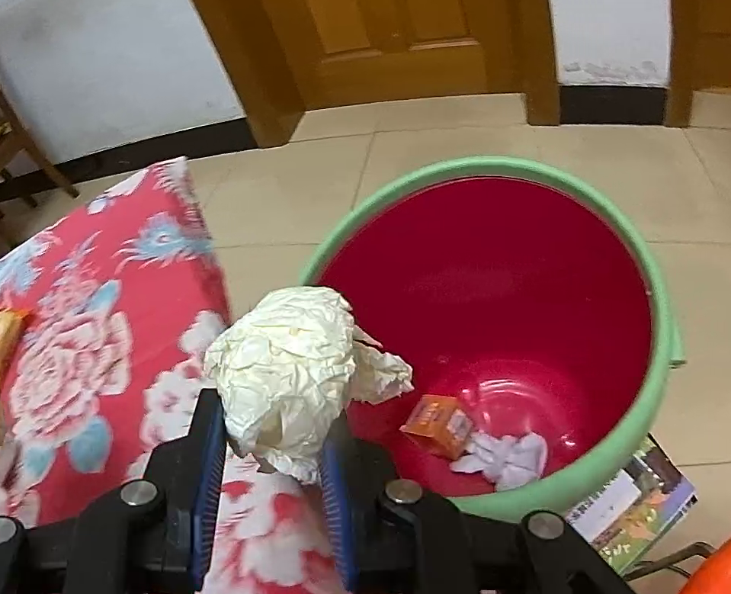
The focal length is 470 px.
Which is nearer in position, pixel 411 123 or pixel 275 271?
pixel 275 271

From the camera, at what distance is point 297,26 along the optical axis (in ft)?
4.422

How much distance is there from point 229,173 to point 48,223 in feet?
2.958

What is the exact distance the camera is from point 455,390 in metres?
0.481

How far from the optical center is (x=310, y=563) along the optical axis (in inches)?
6.63

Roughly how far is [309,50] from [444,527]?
5.278 feet

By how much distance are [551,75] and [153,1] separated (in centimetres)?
118.9

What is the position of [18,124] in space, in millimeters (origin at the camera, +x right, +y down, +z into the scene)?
(-1336, -694, 1384)

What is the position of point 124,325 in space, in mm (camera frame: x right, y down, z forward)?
(-160, 20, 284)

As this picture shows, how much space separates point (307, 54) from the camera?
56.18 inches

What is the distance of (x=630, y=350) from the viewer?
276 mm

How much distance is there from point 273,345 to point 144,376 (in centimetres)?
17.9

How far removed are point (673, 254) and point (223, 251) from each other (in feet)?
3.709

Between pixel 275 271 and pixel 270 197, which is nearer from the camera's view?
pixel 275 271

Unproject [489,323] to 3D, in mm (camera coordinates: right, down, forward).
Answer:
(118, 25, 434)

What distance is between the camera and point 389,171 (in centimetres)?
127.2

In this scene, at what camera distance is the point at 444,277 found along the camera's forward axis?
0.392 m

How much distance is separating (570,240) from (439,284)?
0.122m

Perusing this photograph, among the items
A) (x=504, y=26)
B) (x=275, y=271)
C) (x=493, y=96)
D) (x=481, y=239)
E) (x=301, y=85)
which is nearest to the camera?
(x=481, y=239)

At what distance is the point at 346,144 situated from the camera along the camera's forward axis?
1415mm

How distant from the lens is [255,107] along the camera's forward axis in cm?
139.8

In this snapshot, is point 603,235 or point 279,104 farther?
point 279,104

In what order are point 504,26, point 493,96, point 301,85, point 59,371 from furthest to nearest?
point 301,85 → point 493,96 → point 504,26 → point 59,371
